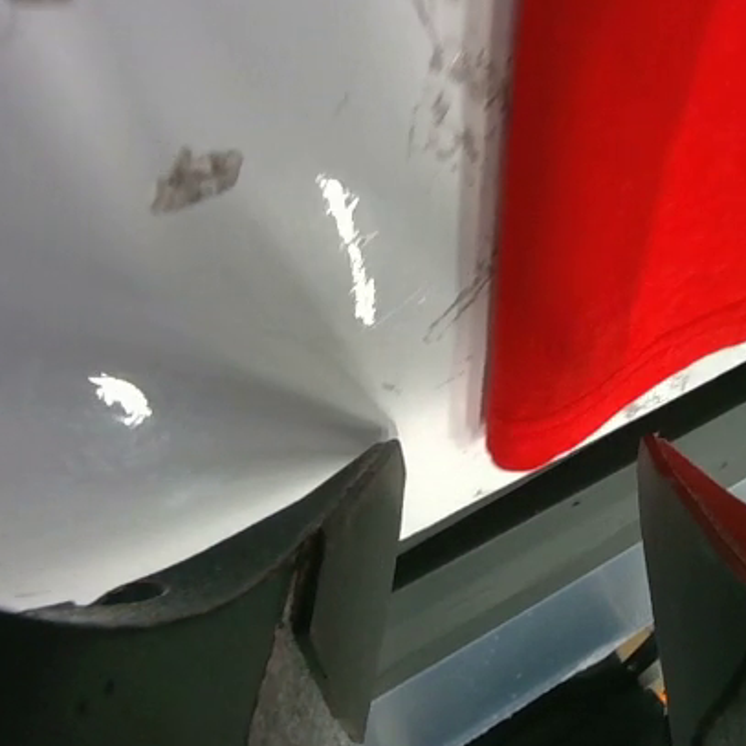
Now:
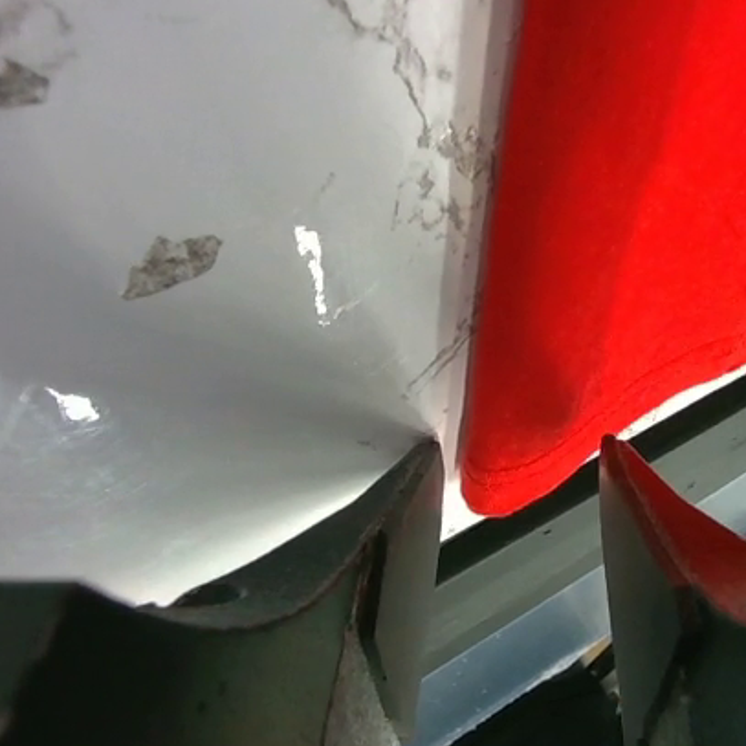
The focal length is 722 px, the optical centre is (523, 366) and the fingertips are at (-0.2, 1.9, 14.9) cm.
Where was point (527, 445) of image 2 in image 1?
[552, 396]
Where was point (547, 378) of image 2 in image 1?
[568, 325]
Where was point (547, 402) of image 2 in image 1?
[570, 351]
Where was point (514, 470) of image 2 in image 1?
[540, 421]
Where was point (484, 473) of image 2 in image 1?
[510, 425]
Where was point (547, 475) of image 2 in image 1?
[568, 431]
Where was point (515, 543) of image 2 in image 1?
[543, 513]
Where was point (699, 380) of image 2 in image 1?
[726, 343]
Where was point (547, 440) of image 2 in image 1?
[572, 392]
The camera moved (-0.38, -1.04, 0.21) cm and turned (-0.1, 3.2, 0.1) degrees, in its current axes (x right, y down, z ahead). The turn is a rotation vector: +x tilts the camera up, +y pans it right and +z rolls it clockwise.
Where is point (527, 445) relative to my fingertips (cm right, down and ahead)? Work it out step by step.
Match in image 1: (552, 396)
Lens distortion: small
With the camera's turn undone = (552, 396) rotated by (0.1, -3.2, -0.1) degrees = (512, 395)
Disparity in y = 395 - 445 = -50 px
Pixels from centre = 395 - 366 = 29 px
Depth = (focal length · move down - pixels from centre · move ahead) / disparity = (722 · (-1.04) - 29 · 0.21) / (-50) = (-750.88 - 6.09) / (-50) = -756.97 / (-50) = 15.1 cm
Right of the camera = (x - centre x) · depth / focal length = (527 - 523) · 15.1 / 722 = 0.1 cm
Down from the camera = (y - centre y) · depth / focal length = (445 - 366) · 15.1 / 722 = 1.7 cm
Offset = (right, down, depth) - fingertips = (0.1, 1.7, 15.1) - (-0.2, 1.9, 14.9) = (0.3, -0.2, 0.2) cm
Between the fingers? yes
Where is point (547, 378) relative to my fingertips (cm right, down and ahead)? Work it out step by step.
Match in image 1: (568, 325)
Lens distortion: small
With the camera's turn undone = (568, 325) rotated by (0.1, -3.2, -0.1) degrees = (528, 324)
Disparity in y = 324 - 378 = -54 px
Pixels from centre = 324 - 366 = -42 px
Depth = (focal length · move down - pixels from centre · move ahead) / disparity = (722 · (-1.04) - (-42) · 0.21) / (-54) = (-750.88 - (-8.82)) / (-54) = -742.06 / (-54) = 13.7 cm
Right of the camera = (x - centre x) · depth / focal length = (547 - 523) · 13.7 / 722 = 0.5 cm
Down from the camera = (y - centre y) · depth / focal length = (378 - 366) · 13.7 / 722 = 0.2 cm
Offset = (right, down, depth) - fingertips = (0.5, 0.2, 13.7) - (-0.2, 1.9, 14.9) = (0.7, -1.7, -1.2) cm
Between the fingers? no
